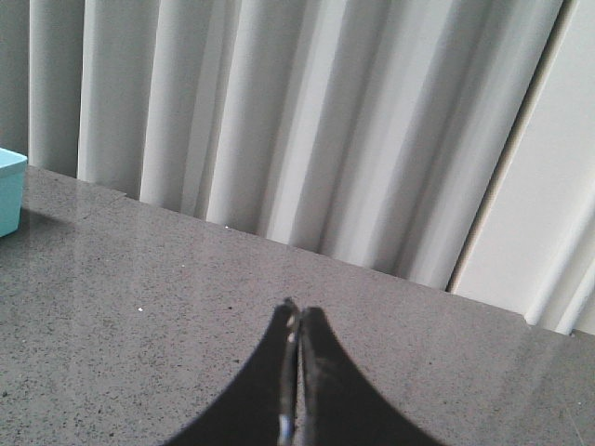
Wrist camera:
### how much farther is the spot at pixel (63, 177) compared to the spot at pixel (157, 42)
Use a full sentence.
With the spot at pixel (157, 42) set to zero depth, the spot at pixel (63, 177) sits at 10.5 centimetres.

